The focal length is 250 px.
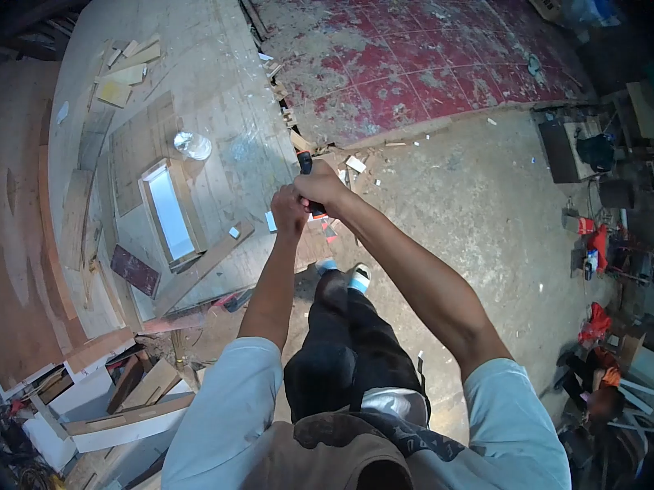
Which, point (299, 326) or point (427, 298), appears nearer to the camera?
point (427, 298)

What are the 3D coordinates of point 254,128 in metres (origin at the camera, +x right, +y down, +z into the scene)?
(-0.187, -0.305, 0.587)

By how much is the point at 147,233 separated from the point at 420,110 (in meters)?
1.316

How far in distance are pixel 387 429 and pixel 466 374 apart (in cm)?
11.7

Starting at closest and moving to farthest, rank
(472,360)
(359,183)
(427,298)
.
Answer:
(472,360) → (427,298) → (359,183)

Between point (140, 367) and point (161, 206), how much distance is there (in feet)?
5.114

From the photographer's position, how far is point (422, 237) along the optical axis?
133.6 centimetres

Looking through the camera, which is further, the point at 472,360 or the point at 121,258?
the point at 121,258

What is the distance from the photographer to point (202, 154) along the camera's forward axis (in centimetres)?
55.5

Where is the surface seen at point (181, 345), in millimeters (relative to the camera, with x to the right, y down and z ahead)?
(-1003, 685, 1421)

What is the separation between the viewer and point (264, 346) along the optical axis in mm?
291

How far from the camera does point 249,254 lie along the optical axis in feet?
2.056

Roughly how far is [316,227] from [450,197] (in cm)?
101.7

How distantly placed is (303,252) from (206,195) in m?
0.304

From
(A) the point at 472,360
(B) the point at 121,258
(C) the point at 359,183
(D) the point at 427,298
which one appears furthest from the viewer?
(C) the point at 359,183

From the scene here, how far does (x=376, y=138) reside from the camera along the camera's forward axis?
116.5cm

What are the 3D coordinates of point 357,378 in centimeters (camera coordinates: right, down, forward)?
(6.8, 29.0, 49.3)

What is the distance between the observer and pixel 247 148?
1.950 ft

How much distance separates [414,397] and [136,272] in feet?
2.721

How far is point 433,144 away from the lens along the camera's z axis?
1.238 meters

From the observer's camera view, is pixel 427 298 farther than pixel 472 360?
Yes

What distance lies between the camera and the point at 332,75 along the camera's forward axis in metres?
1.105

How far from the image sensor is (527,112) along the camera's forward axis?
1090 millimetres
